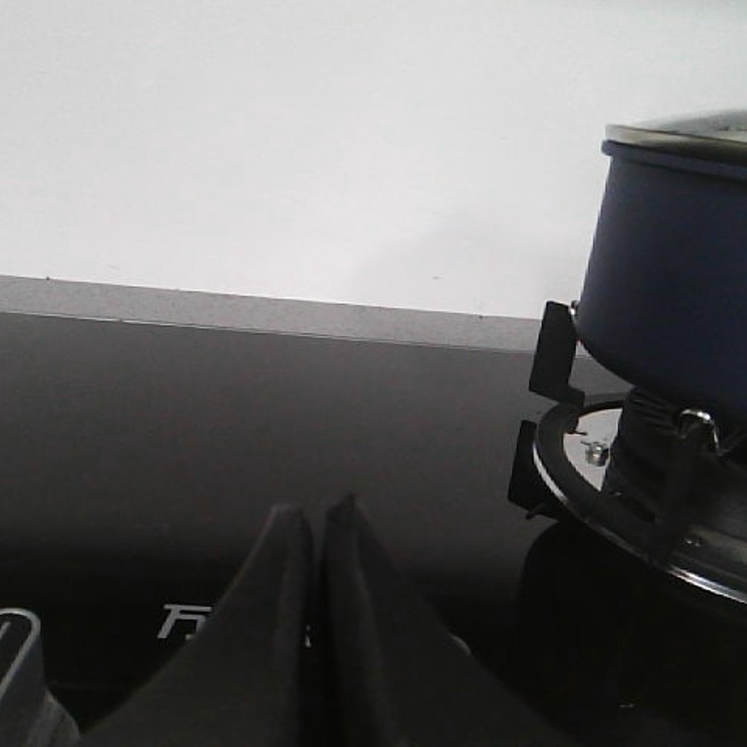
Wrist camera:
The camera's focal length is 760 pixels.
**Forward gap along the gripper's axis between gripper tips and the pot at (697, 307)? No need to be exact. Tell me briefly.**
15 centimetres more.

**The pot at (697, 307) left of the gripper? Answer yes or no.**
No

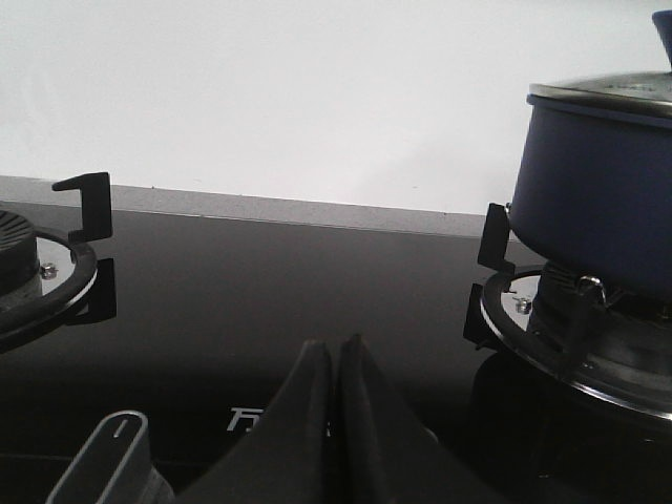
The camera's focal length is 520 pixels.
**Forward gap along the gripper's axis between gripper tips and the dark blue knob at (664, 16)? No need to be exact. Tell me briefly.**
20 centimetres more.

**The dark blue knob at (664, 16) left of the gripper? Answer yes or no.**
No

